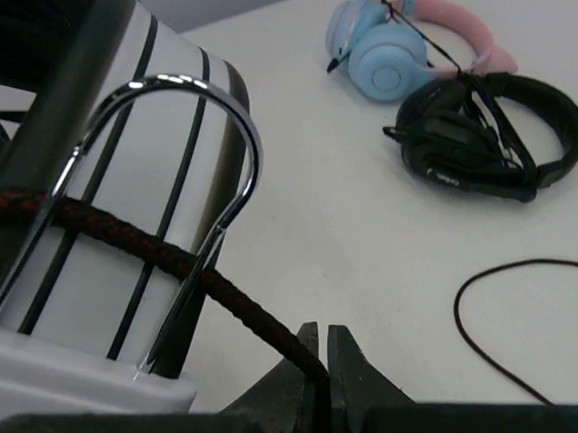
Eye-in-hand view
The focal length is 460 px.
The forward distance from the fingertips along the gripper's axis to the headphones @ (374,44) is 17 inches.
The off-center distance of the headphones @ (374,44) from the gripper centerline is 2 inches to the right.
